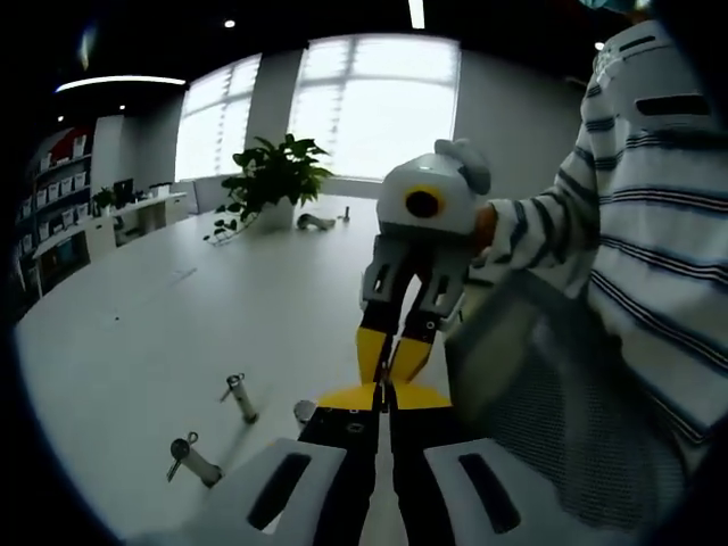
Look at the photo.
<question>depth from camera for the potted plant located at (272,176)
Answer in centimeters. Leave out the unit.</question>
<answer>74.3</answer>
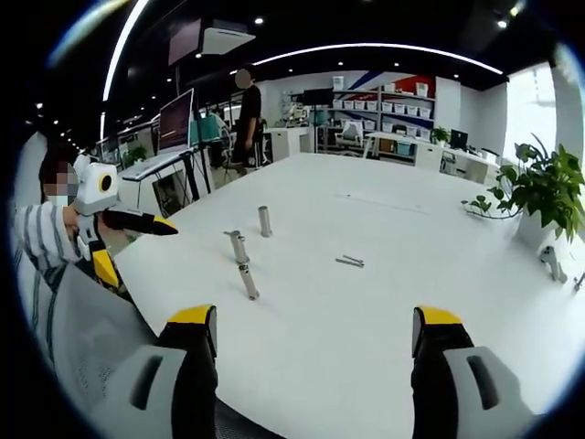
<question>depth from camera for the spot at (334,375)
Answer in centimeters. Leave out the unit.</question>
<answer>17.1</answer>
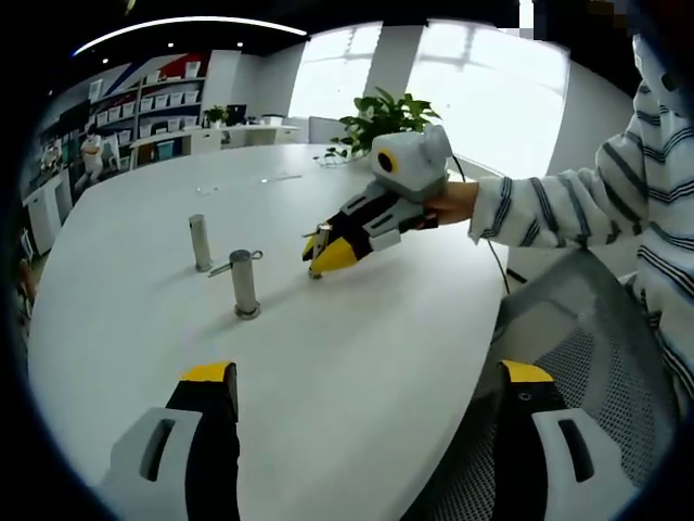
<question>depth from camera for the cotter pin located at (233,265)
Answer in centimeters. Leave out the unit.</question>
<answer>16.2</answer>
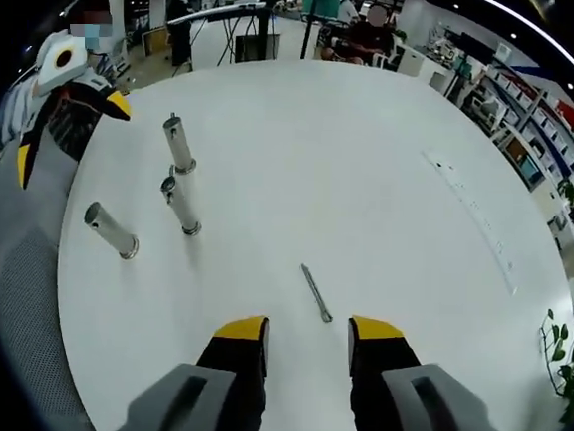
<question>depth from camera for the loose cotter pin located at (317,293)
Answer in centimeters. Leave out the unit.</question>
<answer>16.0</answer>
